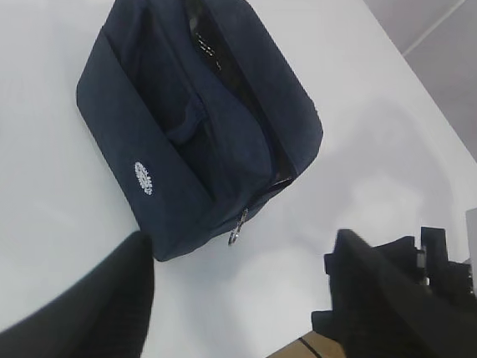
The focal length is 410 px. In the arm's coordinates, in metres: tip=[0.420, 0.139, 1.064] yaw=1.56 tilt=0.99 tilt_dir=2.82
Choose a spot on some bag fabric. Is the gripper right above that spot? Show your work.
Bag fabric: pixel (200, 118)
Where the gripper would land: (88, 354)
Offset right in the image ≈ 0.026 m
Offset up in the image ≈ 0.141 m
Image right, in the arm's axes = (cos(yaw), sin(yaw)) = (cos(1.56), sin(1.56)) = (0.011, 1.000)
Image up, in the arm's axes = (-sin(yaw), cos(yaw)) = (-1.000, 0.011)
Move = offset right · image right + offset up · image up = 0.026 · (0.011, 1.000) + 0.141 · (-1.000, 0.011) = (-0.141, 0.028) m
Goal = tip + move = (0.420, 0.139) + (-0.141, 0.028) = (0.279, 0.167) m
Length of the move = √((-0.141)² + 0.028²) = 0.144 m
Lined up (within 0.02 m)? 0.144 ≥ 0.02, so no
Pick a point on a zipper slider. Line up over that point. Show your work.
Zipper slider: pixel (234, 235)
Where the gripper would land: (88, 354)
Offset right in the image ≈ 0.119 m
Offset up in the image ≈ 0.112 m
Image right, in the arm's axes = (cos(yaw), sin(yaw)) = (cos(1.56), sin(1.56)) = (0.011, 1.000)
Image up, in the arm's axes = (-sin(yaw), cos(yaw)) = (-1.000, 0.011)
Move = offset right · image right + offset up · image up = 0.119 · (0.011, 1.000) + 0.112 · (-1.000, 0.011) = (-0.111, 0.120) m
Goal = tip + move = (0.420, 0.139) + (-0.111, 0.120) = (0.309, 0.259) m
Length of the move = √((-0.111)² + 0.120²) = 0.163 m
Lined up already (within 0.02 m)? 0.163 ≥ 0.02, so no
